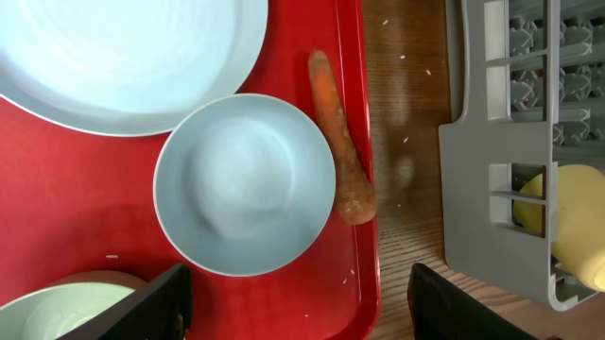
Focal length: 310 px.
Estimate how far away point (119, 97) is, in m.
0.203
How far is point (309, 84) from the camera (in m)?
0.255
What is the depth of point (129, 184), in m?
0.212
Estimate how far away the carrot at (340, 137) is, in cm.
24.6
